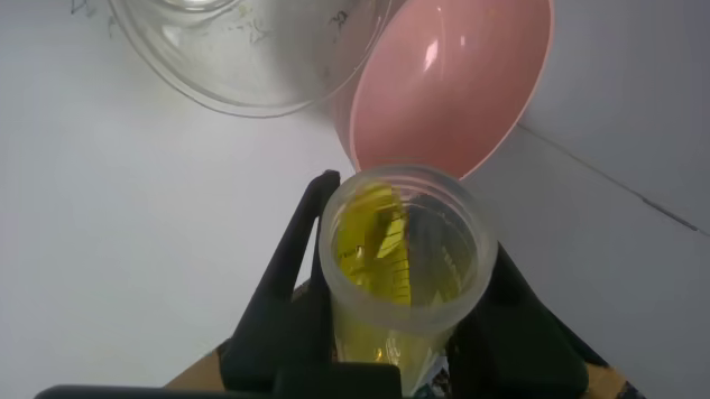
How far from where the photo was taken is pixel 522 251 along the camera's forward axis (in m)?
0.487

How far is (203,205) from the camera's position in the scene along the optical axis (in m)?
0.257

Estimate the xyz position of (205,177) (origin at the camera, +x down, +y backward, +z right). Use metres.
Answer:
(-0.015, -0.244, -0.100)

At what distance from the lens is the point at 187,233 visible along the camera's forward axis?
0.868 ft

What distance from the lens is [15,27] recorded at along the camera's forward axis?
0.497 ft

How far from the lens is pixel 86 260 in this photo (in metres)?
0.234

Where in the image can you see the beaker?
(243,48)

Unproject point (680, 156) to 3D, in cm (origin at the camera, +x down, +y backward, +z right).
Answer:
(-3.3, -27.4, 24.6)

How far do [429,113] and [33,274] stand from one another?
0.288m

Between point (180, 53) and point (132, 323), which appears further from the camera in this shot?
point (132, 323)

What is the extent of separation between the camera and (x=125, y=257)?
248 mm

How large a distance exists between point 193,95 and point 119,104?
37 mm

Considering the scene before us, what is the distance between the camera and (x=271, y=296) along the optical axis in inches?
3.12

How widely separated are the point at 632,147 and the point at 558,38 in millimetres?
111

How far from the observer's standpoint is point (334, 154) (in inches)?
11.66

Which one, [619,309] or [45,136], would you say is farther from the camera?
[619,309]

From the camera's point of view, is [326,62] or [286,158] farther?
[286,158]

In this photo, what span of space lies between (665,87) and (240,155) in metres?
0.297
